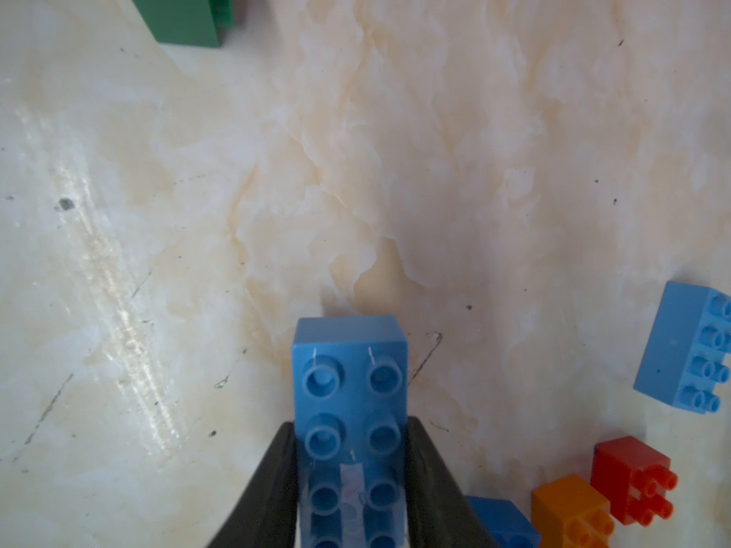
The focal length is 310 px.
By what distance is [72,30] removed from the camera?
0.282ft

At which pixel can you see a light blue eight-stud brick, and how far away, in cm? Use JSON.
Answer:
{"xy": [349, 370], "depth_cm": 8.3}

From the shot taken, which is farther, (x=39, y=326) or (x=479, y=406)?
(x=479, y=406)

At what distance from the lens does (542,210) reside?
0.152m

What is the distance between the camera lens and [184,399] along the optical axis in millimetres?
111

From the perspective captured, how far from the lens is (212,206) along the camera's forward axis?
4.13 inches

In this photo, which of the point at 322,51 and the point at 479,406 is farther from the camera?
the point at 479,406

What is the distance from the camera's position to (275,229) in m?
0.113

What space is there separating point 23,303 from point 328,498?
10.8 cm

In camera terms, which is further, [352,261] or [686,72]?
[686,72]

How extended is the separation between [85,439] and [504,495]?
0.191 m

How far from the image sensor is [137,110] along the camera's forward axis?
0.309ft

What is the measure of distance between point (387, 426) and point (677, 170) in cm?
21.7

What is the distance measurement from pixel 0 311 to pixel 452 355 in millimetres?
165

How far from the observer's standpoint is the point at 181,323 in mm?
107

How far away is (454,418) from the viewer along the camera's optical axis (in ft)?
0.500

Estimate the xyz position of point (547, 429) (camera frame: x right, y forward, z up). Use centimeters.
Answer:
(9.9, 17.4, -7.9)

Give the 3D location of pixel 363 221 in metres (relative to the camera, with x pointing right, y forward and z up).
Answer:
(-0.001, 0.124, 0.020)
